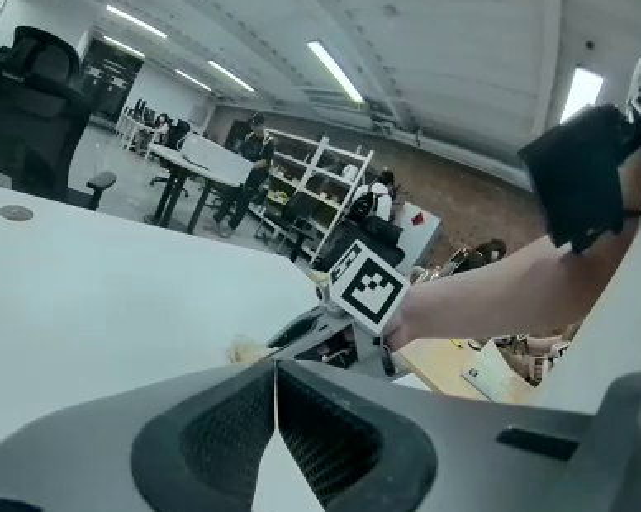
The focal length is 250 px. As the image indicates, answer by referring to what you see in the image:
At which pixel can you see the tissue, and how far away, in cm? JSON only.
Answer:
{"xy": [250, 352], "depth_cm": 29.0}

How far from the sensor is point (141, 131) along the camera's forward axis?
4281mm

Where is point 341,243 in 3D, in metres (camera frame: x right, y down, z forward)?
(0.162, -0.096, 1.957)

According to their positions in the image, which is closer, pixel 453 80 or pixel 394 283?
pixel 394 283

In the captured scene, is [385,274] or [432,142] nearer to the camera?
[385,274]

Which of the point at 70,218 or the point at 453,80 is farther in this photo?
the point at 453,80

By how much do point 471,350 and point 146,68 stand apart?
22.424 feet

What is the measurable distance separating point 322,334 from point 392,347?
0.292 feet

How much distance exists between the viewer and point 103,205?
6.254 feet

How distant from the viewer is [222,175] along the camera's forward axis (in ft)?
7.231

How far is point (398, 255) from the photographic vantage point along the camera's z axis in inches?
68.83

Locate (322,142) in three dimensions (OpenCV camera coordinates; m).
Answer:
(0.088, -1.980, 4.163)

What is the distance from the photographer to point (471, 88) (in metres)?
2.342

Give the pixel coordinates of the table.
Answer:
(18, 303)

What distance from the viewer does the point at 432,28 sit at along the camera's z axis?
1796mm

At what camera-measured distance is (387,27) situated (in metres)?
2.028

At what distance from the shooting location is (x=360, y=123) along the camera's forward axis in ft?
13.621

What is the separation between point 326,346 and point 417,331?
10.7 cm

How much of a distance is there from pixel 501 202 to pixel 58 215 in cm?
423.5
